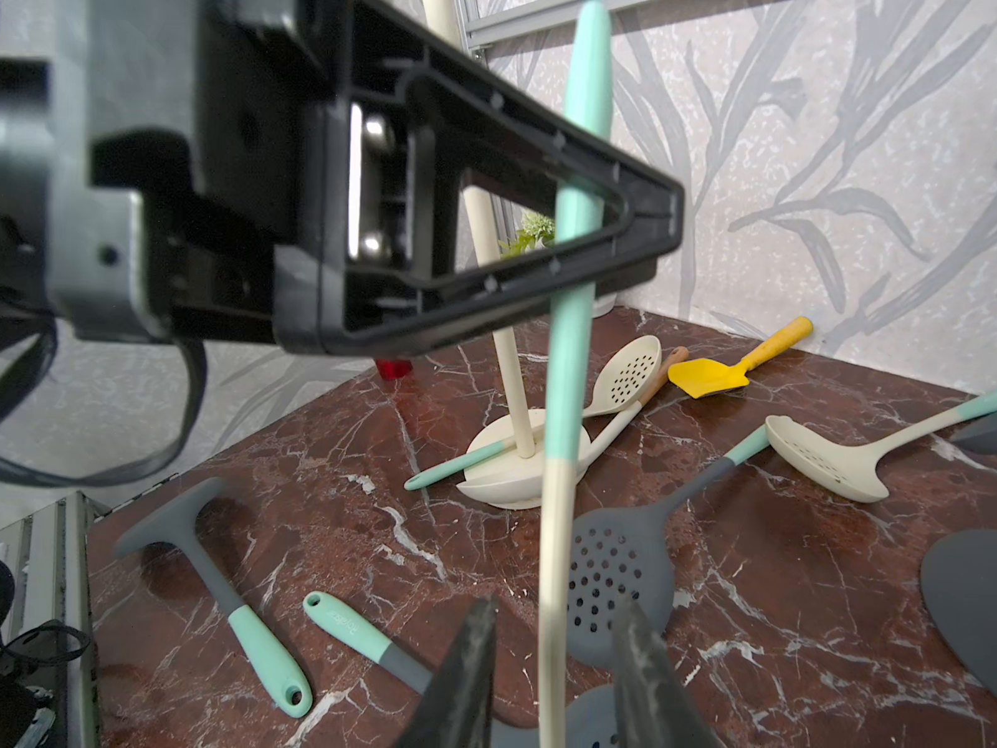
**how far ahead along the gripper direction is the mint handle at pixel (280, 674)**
Still 11.8 centimetres.

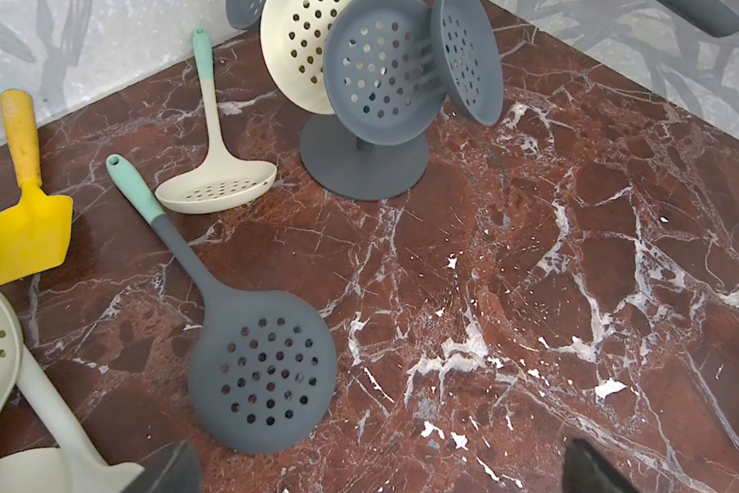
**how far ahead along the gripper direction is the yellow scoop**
Still 24.9 centimetres.

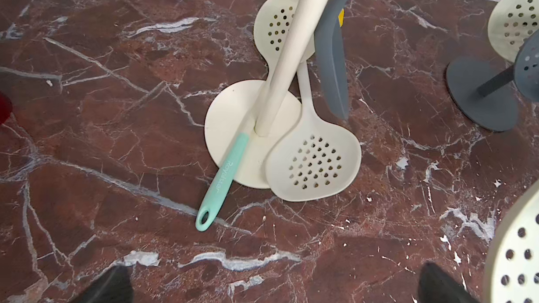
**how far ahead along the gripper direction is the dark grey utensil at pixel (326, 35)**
Still 16.3 centimetres.

